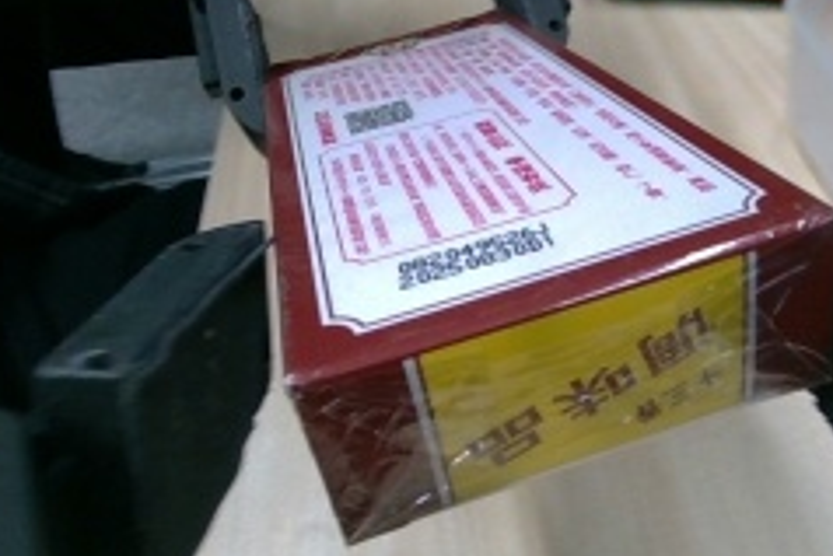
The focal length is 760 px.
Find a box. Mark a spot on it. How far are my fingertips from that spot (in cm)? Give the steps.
Where the fingertips would meet: pixel (524, 254), depth ≈ 11.2 cm
Box: pixel (554, 271), depth ≈ 7.5 cm
Ahead = object depth − fingertip depth = 7.5 − 11.2 = -3.7 cm
Right of the fingertips ≈ 0.0 cm
Down from the fingertips ≈ -0.1 cm
Distance = √(ahead² + right² + down²) = √((-3.7)² + 0.0² + (-0.1)²) = 3.7 cm
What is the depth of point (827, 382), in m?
0.09
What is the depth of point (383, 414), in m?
0.07
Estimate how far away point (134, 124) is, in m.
1.41
